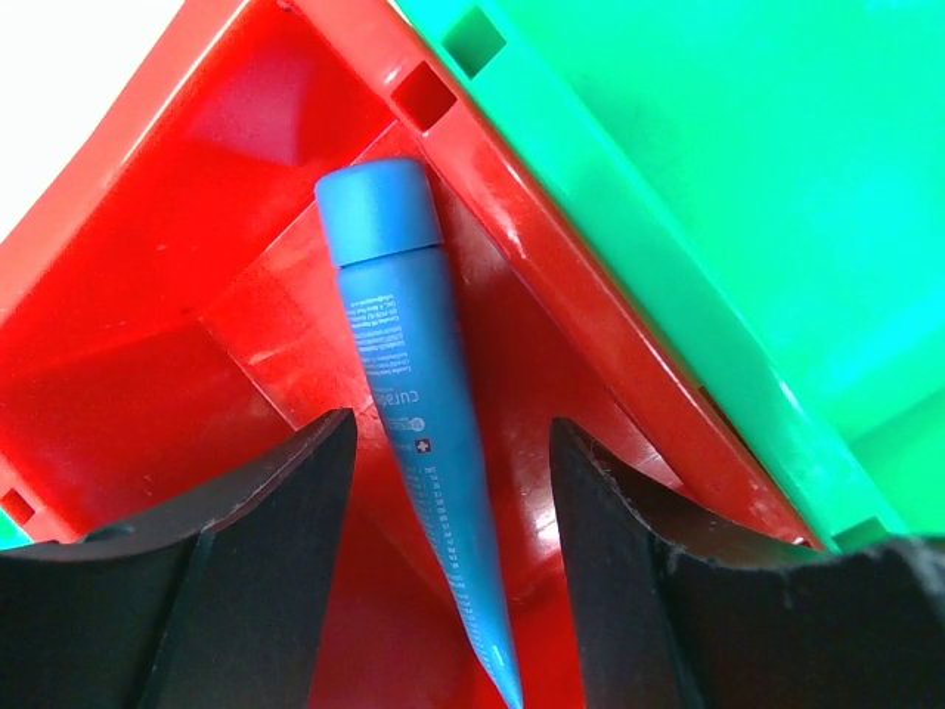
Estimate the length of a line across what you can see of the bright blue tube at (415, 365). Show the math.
Real size ≈ 13.7 cm
Opposite edges: (365, 164), (495, 682)
Apparent size = √((495 - 365)² + (682 - 164)²) = 534 px
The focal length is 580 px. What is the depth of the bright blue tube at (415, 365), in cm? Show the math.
Depth = focal length × real size / apparent size = 580 × 13.7 / 534 = 14.9 cm
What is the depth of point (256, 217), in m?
0.146
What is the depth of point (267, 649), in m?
0.090
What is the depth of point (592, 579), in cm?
9.7
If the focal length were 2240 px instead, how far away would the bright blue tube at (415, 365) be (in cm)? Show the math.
Depth = focal length × real size / apparent size = 2240 × 13.7 / 534 = 57.5 cm
